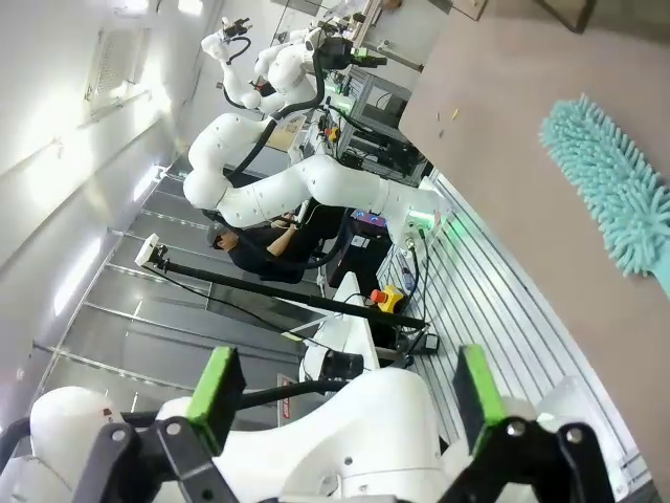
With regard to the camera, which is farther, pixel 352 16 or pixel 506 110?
pixel 352 16

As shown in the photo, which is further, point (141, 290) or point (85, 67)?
point (141, 290)

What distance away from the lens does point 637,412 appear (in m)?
0.295

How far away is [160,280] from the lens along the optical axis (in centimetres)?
378.3

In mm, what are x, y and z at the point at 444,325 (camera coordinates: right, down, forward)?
(278, 168, 925)

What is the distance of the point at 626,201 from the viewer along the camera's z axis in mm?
356

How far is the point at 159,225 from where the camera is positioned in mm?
4418

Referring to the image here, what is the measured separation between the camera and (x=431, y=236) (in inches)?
42.09

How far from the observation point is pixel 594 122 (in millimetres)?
425

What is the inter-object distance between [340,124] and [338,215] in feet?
2.354

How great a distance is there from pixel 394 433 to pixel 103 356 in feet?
10.878

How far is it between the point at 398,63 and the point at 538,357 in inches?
132.82

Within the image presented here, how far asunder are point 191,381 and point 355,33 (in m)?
3.045

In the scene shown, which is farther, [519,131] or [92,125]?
[92,125]

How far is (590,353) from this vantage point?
384mm

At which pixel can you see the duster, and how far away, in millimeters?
(612, 183), 378 millimeters

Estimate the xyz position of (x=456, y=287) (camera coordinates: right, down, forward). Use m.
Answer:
(0.307, 0.072, 0.916)

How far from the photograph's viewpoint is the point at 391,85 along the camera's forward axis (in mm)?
2224
